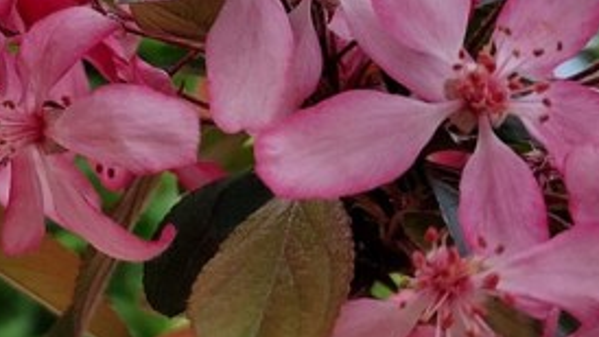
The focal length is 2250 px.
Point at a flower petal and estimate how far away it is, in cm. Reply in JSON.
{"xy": [346, 143], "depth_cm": 23.8}
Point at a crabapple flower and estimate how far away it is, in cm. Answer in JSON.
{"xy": [442, 64], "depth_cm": 24.3}
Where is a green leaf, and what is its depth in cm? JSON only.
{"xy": [18, 270], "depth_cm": 30.3}
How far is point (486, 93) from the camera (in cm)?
24.2
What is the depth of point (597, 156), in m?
0.236
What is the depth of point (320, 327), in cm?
24.2
